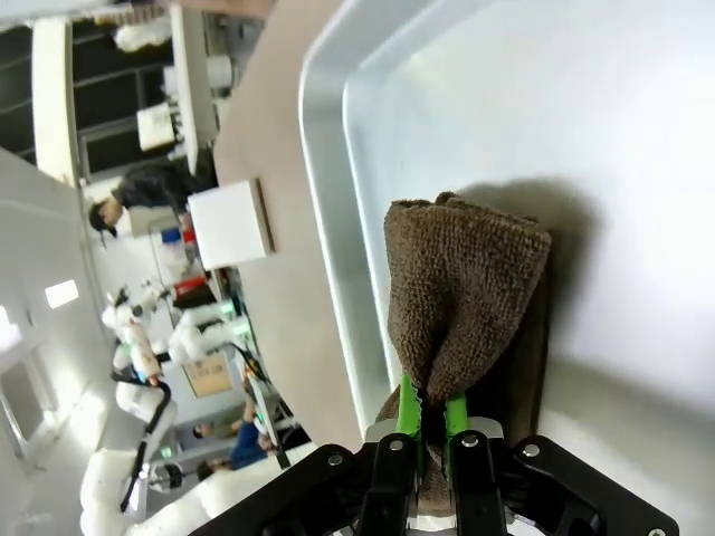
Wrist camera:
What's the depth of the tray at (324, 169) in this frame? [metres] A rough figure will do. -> 0.26 m.
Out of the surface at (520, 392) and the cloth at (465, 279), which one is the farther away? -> The surface at (520, 392).
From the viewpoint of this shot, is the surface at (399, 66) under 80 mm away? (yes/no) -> No.
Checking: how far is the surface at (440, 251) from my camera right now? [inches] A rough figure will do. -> 5 in.
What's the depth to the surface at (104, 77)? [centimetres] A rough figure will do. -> 424 cm.
